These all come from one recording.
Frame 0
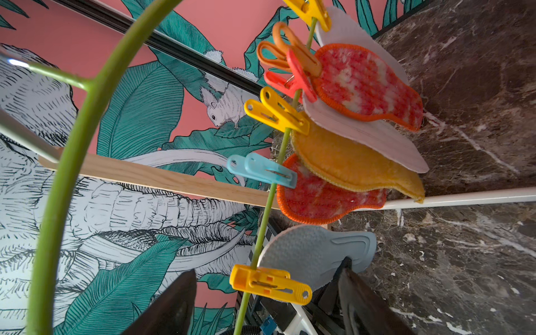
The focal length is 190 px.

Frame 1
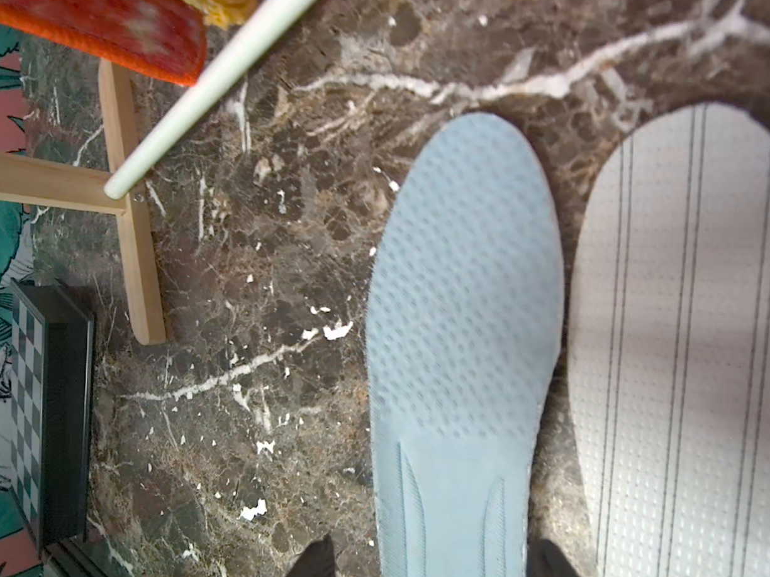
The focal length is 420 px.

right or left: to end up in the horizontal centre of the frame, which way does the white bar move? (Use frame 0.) Left.
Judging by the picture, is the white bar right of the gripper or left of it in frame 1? Left.
